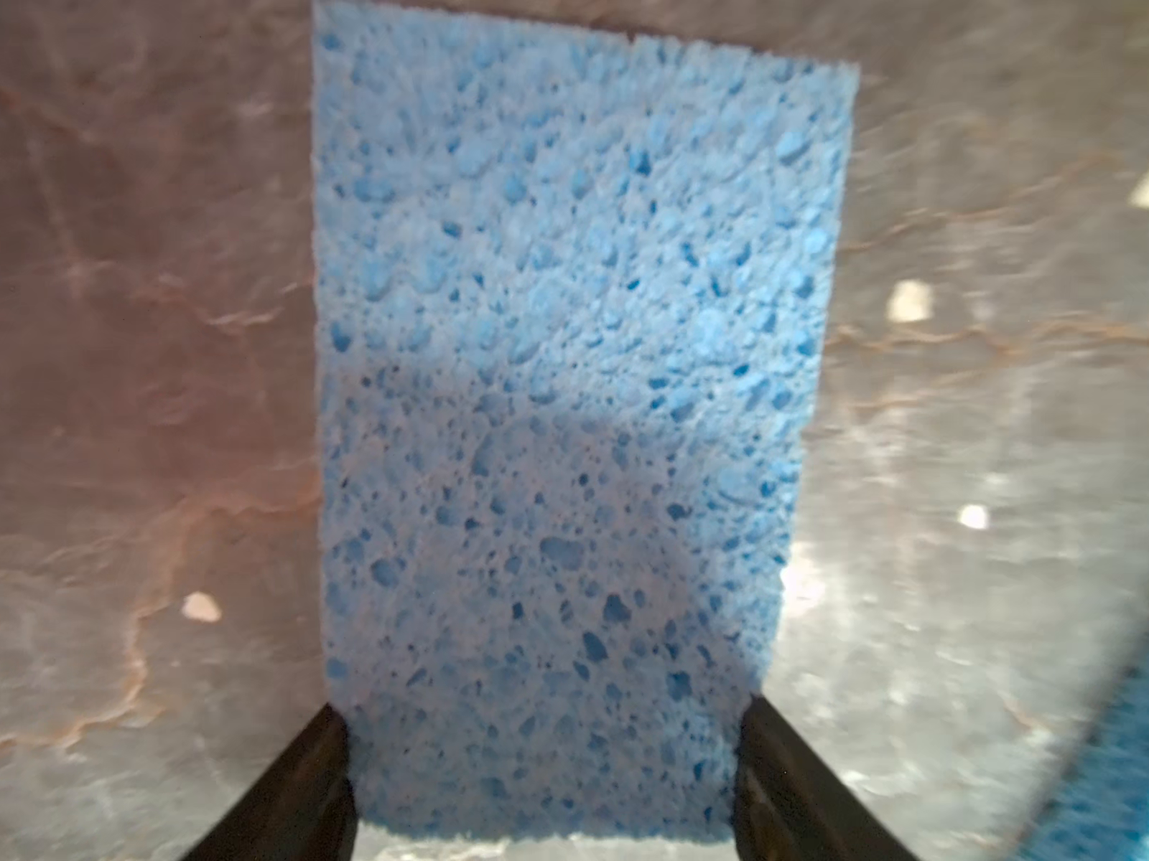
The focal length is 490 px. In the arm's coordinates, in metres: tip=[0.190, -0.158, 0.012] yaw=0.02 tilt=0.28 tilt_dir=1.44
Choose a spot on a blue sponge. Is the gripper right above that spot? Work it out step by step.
Blue sponge: at (561, 356)
Spot straight below the gripper: (538, 684)
Error right in the picture ≈ 0.003 m
Error up in the picture ≈ 0.064 m
Picture right, in the arm's axes = (cos(yaw), sin(yaw)) = (cos(0.02), sin(0.02)) = (1.000, 0.020)
Picture up, in the arm's axes = (-sin(yaw), cos(yaw)) = (-0.020, 1.000)
Move = error right * picture right + error up * picture up = 0.003 * (1.000, 0.020) + 0.064 * (-0.020, 1.000) = (0.002, 0.064) m
Goal = tip + move = (0.190, -0.158) + (0.002, 0.064) = (0.192, -0.094) m
Length of the move = sqrt(0.002^2 + 0.064^2) = 0.064 m
Lined up (within 0.02 m)? 0.064 >= 0.02, so no
